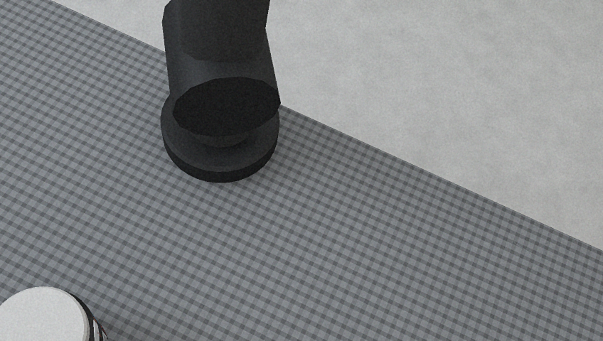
Which object, the spot at pixel (272, 10) or the spot at pixel (231, 29), has more distance to the camera?
Options: the spot at pixel (231, 29) | the spot at pixel (272, 10)
the spot at pixel (272, 10)
Which one is closer up, the spot at pixel (574, 107) or the spot at pixel (56, 278)?
Options: the spot at pixel (574, 107) | the spot at pixel (56, 278)
the spot at pixel (56, 278)
Looking at this photo, what's the depth of the spot at pixel (579, 44)?
Options: 284 centimeters | 167 centimeters | 98 centimeters
167 centimeters
